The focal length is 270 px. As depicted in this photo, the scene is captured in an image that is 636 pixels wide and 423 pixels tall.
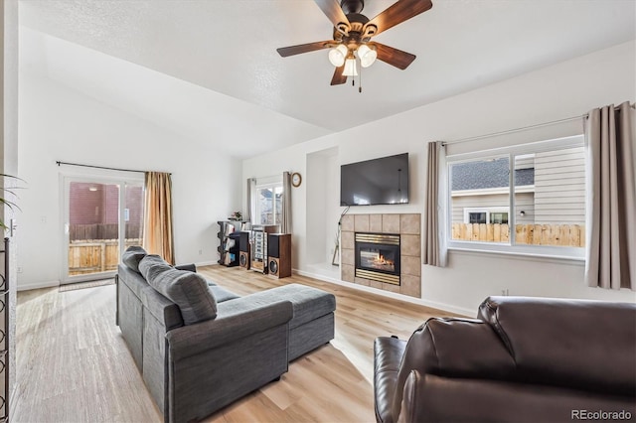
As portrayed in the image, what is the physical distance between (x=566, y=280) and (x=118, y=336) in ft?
14.7

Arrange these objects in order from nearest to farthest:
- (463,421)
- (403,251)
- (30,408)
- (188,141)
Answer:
(463,421) → (30,408) → (403,251) → (188,141)

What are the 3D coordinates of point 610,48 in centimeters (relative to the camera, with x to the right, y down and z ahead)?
(257, -144, 237)

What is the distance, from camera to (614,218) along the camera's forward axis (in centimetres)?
226

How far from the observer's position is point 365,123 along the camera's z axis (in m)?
4.27

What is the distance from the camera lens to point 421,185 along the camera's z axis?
3613mm

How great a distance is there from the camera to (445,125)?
3389 millimetres

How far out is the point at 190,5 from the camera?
1.90 metres

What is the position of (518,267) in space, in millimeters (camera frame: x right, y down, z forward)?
(2138, 599, 2879)

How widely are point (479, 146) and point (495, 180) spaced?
1.43 ft

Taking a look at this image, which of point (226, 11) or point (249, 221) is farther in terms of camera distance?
point (249, 221)

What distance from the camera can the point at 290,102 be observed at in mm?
3506

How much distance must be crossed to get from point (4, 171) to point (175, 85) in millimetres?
3061

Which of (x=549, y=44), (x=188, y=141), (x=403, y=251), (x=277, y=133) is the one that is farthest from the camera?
(x=188, y=141)

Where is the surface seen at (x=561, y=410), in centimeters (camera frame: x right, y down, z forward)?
(43, 35, 48)

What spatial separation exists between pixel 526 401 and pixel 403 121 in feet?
12.3

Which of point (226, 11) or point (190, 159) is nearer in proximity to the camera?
point (226, 11)

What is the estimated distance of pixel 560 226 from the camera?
274cm

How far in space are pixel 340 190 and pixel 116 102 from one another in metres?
4.53

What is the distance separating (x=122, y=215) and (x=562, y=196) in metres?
6.92

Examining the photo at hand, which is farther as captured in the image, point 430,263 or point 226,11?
point 430,263

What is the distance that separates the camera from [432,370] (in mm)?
581

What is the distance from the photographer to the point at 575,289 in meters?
2.55
